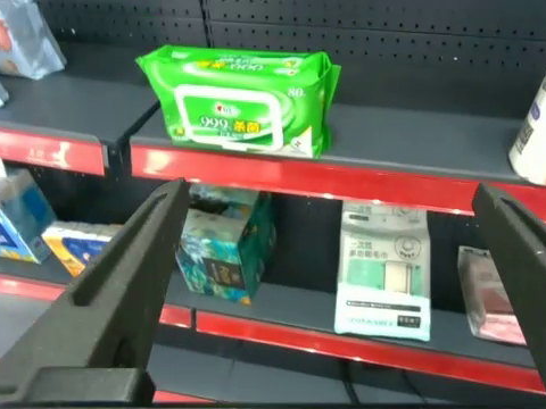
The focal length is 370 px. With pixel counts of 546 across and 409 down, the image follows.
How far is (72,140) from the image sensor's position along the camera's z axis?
463 millimetres

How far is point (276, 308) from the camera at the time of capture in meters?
0.69

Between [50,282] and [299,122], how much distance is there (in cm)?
61.7

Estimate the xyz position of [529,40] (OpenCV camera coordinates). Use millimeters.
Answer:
(374, -240, 518)

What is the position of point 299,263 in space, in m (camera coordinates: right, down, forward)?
(0.058, 0.120, 0.771)

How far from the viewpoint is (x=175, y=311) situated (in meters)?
0.69

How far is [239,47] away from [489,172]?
0.45 meters

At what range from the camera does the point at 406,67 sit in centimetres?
58.4

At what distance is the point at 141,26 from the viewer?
65.9 centimetres

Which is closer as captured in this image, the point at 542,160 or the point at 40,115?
the point at 542,160

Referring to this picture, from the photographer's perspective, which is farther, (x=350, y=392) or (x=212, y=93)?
(x=350, y=392)

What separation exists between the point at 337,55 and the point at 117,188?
54.9cm

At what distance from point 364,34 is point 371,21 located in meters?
0.02

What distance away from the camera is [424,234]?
667 millimetres

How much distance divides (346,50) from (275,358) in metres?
0.73

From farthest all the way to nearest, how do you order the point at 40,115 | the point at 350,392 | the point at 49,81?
the point at 350,392 > the point at 49,81 > the point at 40,115

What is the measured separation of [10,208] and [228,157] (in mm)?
505

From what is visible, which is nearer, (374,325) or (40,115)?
(40,115)

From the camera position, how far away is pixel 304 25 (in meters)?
0.59

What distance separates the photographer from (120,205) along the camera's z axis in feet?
2.86

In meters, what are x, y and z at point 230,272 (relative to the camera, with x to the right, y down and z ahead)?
(-0.069, 0.113, 0.638)

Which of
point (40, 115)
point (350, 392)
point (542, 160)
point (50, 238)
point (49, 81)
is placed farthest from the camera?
point (350, 392)

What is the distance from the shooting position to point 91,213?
2.913 ft
